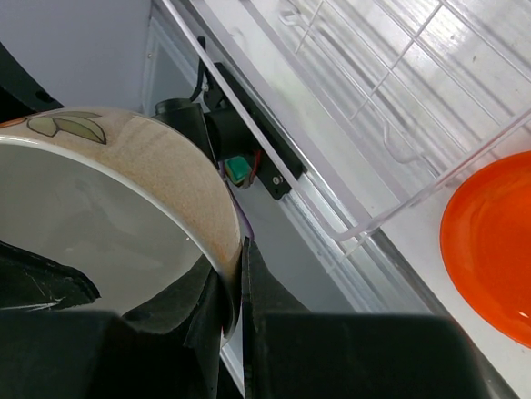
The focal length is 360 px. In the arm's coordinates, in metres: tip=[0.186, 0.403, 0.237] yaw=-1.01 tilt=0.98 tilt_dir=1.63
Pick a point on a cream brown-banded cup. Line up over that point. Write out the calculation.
Cream brown-banded cup: at (77, 206)
Spot straight below the gripper: (471, 147)
Offset right in the image ≈ -0.059 m
Offset up in the image ≈ 0.010 m, ignoring height (the point only appears below the landing spot because of the viewpoint)
Image right, in the arm's axes = (cos(yaw), sin(yaw)) = (cos(-1.01), sin(-1.01)) = (0.532, -0.847)
Image up, in the arm's axes = (-sin(yaw), cos(yaw)) = (0.847, 0.532)
Move = offset right * image right + offset up * image up = -0.059 * (0.532, -0.847) + 0.010 * (0.847, 0.532) = (-0.023, 0.055) m
Goal = tip + move = (0.186, 0.403) + (-0.023, 0.055) = (0.163, 0.458) m
Length of the move = sqrt((-0.023)^2 + 0.055^2) = 0.060 m
Lined up before moving (within 0.02 m)? 0.060 >= 0.02, so no
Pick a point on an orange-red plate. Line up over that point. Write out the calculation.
Orange-red plate: at (485, 229)
Spot straight below the gripper: (471, 147)
Offset right in the image ≈ 0.026 m
Offset up in the image ≈ -0.059 m
Image right, in the arm's axes = (cos(yaw), sin(yaw)) = (cos(-1.01), sin(-1.01)) = (0.532, -0.847)
Image up, in the arm's axes = (-sin(yaw), cos(yaw)) = (0.847, 0.532)
Move = offset right * image right + offset up * image up = 0.026 * (0.532, -0.847) + (-0.059) * (0.847, 0.532) = (-0.036, -0.053) m
Goal = tip + move = (0.186, 0.403) + (-0.036, -0.053) = (0.150, 0.350) m
Length of the move = sqrt((-0.036)^2 + (-0.053)^2) = 0.064 m
Lined up before moving (within 0.02 m)? 0.064 >= 0.02, so no
